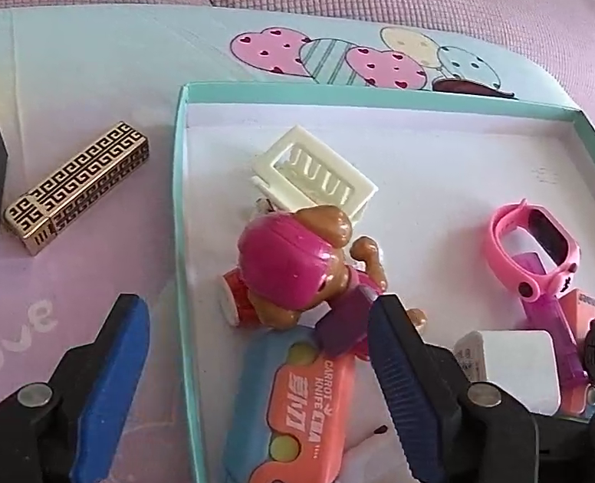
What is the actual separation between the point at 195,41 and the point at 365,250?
195mm

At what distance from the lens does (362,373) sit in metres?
0.197

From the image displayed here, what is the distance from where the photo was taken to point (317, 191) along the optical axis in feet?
0.698

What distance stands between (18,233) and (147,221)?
6.1cm

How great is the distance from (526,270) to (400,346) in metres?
0.170

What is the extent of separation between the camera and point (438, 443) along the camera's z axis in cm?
7.0

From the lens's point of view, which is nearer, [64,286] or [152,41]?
[64,286]

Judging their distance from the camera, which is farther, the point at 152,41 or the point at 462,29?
the point at 462,29

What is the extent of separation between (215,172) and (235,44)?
0.388 ft

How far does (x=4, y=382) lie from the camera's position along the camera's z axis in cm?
15.7

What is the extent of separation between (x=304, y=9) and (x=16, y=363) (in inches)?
15.21

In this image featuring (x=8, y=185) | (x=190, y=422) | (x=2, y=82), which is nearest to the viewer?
(x=190, y=422)

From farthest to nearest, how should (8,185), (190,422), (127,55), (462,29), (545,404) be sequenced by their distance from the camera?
(462,29) > (127,55) > (8,185) > (545,404) > (190,422)

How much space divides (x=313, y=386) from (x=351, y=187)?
0.297ft

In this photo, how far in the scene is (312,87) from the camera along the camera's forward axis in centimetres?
24.5

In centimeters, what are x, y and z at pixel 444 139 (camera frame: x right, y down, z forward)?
(9.4, -6.3, 28.5)

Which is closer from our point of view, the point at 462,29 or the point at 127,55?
the point at 127,55

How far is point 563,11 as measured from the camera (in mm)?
555

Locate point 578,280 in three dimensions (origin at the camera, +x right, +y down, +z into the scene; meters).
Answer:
(0.174, 0.028, 0.254)

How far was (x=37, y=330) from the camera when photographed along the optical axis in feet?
0.564

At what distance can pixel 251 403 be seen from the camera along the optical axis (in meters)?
0.167

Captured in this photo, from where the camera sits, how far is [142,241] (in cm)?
20.8

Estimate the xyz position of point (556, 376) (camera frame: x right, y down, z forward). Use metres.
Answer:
(0.118, 0.064, 0.186)
